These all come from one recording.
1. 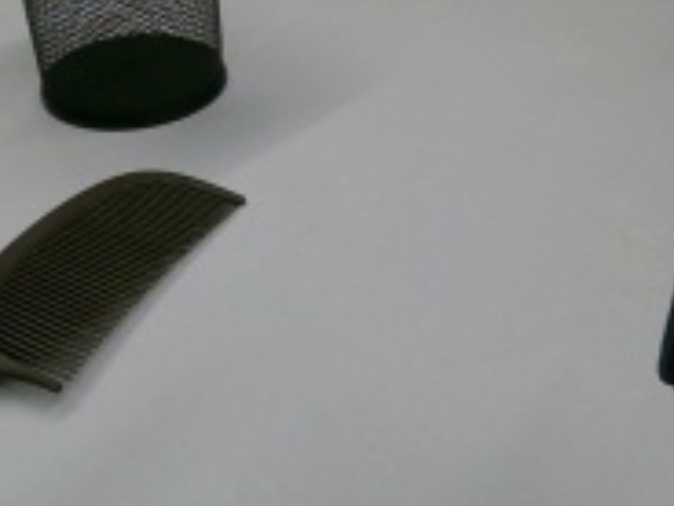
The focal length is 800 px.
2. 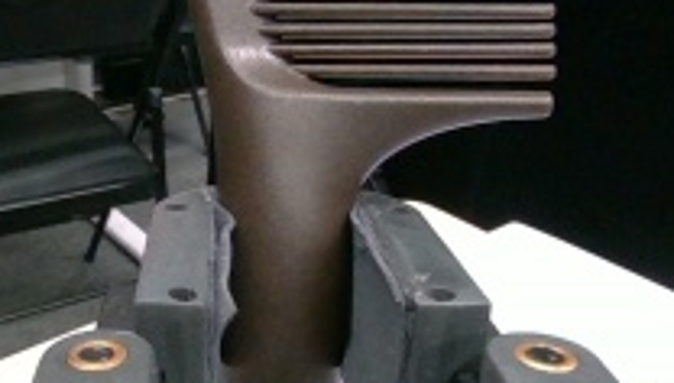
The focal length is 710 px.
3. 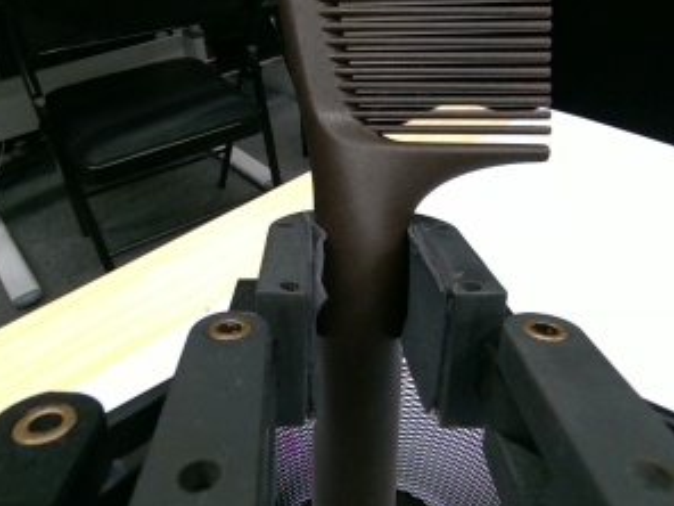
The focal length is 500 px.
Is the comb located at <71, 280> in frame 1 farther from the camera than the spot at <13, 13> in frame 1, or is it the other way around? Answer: spot at <13, 13> in frame 1
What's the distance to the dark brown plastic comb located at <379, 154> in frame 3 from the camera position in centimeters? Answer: 8.5
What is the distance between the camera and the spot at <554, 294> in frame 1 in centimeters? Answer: 24.5
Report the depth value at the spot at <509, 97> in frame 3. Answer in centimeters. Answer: 8.5
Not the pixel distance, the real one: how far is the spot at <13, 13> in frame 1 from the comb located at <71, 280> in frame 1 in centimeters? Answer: 25.0
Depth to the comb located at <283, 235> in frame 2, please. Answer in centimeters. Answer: 9.0
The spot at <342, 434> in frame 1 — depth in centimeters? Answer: 20.2
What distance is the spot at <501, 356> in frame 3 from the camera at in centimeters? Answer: 7.2
